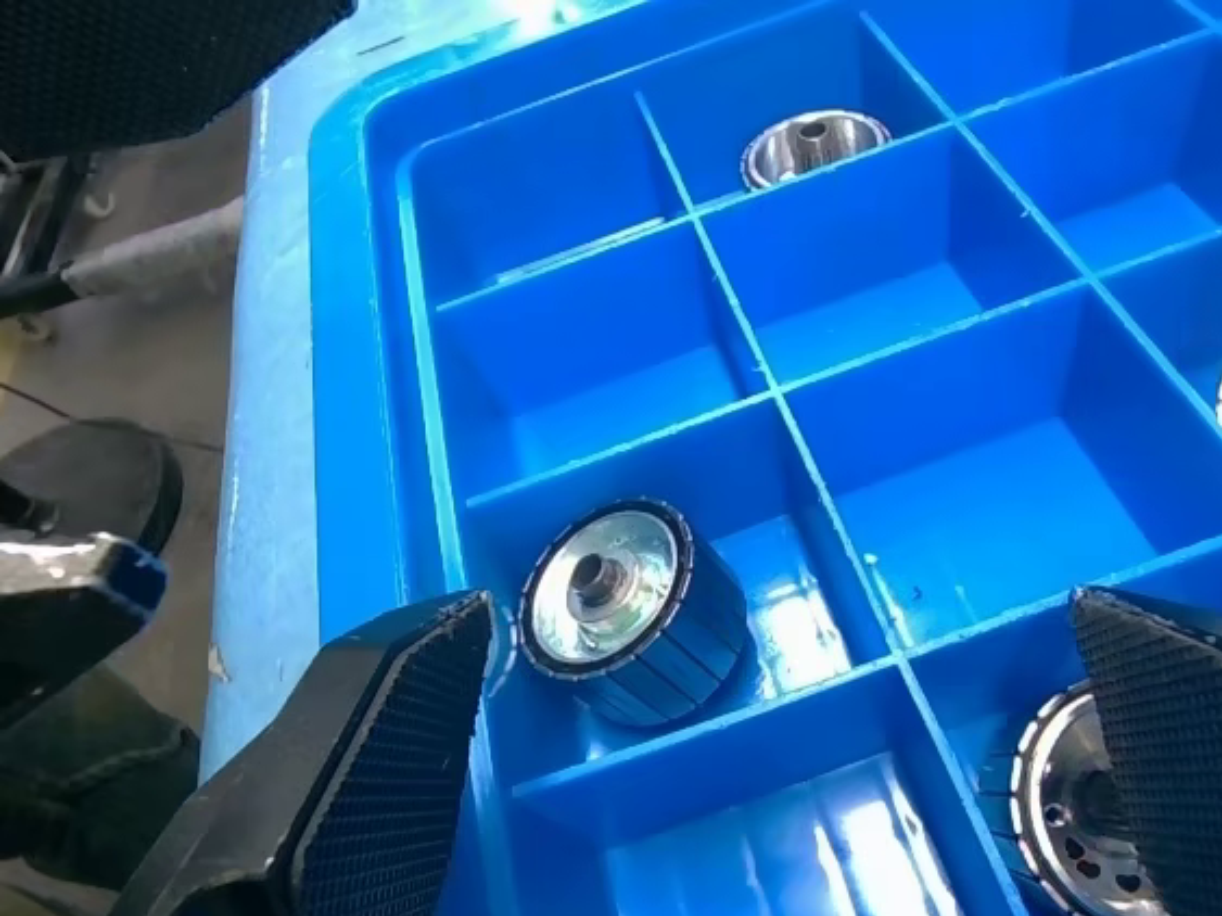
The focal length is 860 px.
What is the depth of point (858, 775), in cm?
13.7
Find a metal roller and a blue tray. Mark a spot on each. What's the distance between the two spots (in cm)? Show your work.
Metal roller: at (634, 613), depth: about 13.5 cm
Blue tray: at (914, 374), depth: about 14.6 cm
Offset in the image plane: about 6.1 cm
Depth offset = 14.6 - 13.5 = 1.1 cm
Total distance = sqrt(offset in the image plane^2 + depth offset^2) = sqrt(6.1^2 + 1.1^2) = 6.2 cm
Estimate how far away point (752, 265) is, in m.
0.181
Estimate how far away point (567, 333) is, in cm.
18.0
